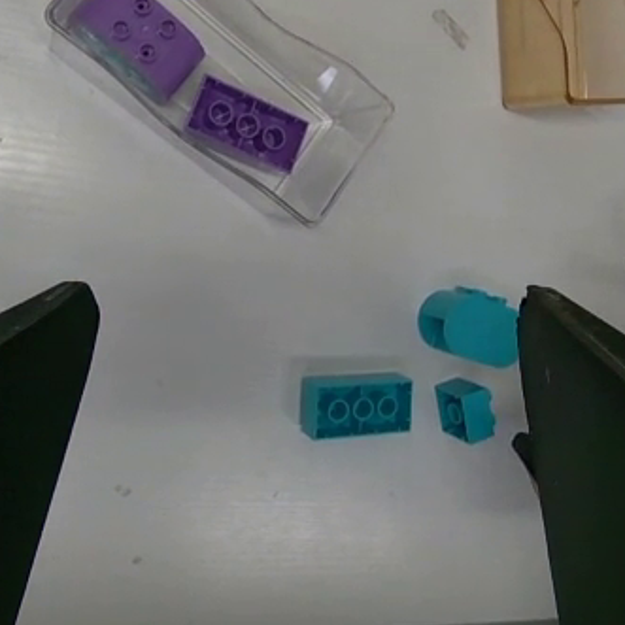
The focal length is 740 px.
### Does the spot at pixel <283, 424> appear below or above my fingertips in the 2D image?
below

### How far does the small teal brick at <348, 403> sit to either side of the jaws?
2.1 cm to the right

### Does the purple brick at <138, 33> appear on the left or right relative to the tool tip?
left

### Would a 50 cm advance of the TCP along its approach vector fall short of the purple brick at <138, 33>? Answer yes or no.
no

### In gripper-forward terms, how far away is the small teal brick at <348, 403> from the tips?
11.0 cm

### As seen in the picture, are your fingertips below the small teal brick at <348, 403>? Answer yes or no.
no

